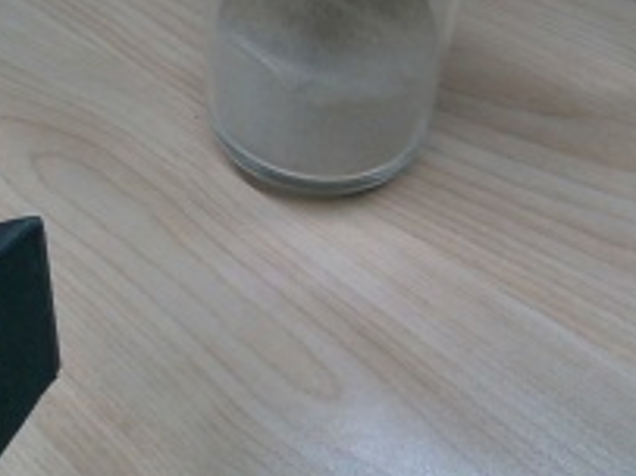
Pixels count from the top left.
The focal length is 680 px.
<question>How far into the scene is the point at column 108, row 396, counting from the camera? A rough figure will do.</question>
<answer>14cm.</answer>
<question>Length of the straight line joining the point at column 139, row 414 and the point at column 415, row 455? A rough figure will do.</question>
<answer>6cm.</answer>
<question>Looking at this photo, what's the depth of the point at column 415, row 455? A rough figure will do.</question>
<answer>14cm.</answer>
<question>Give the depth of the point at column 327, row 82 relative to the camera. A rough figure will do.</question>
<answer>17cm.</answer>
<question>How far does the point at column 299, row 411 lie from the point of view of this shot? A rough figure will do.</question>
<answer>15cm.</answer>
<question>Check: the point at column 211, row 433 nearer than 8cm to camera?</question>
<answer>No.</answer>
